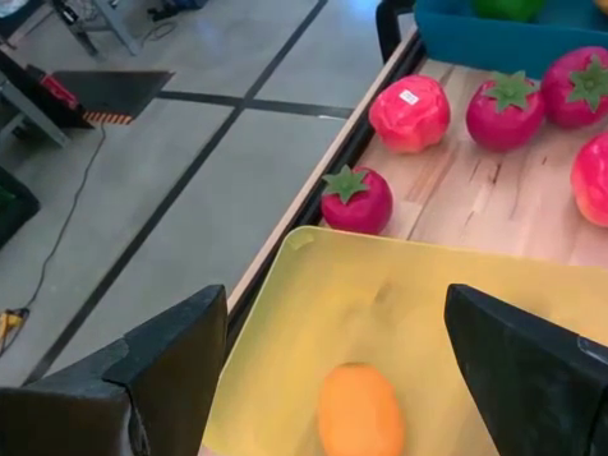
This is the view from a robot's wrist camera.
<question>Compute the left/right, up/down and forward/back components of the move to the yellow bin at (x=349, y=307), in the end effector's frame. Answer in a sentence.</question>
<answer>The fingertips will meet the yellow bin at (x=349, y=307) after a gripper-frame move of 0.035 m to the right, 0.134 m down and 0.233 m forward.</answer>
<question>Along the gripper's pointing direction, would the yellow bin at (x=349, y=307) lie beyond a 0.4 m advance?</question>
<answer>no</answer>
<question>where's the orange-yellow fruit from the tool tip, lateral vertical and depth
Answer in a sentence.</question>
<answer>0.031 m to the right, 0.151 m down and 0.116 m forward to get there.</answer>
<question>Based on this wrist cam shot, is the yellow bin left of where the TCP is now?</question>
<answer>no</answer>
